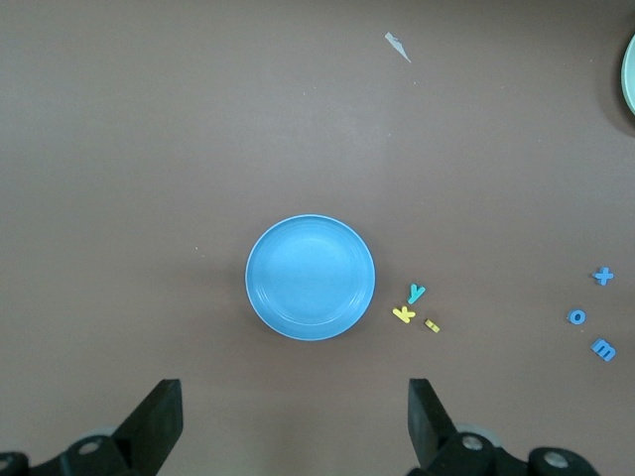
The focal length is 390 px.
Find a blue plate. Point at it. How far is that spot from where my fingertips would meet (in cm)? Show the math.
Where the fingertips would meet: at (296, 387), depth ≈ 16.4 cm
Blue plate: at (310, 279), depth ≈ 60.8 cm
Ahead = object depth - fingertip depth = 60.8 - 16.4 = 44.4 cm
Right of the fingertips ≈ -0.6 cm
Down from the fingertips ≈ -0.4 cm
Total distance = √(ahead² + right² + down²) = √(44.4² + (-0.6)² + (-0.4)²) = 44.4 cm
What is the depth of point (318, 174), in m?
0.591
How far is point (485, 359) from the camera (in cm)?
64.0
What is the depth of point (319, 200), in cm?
59.7
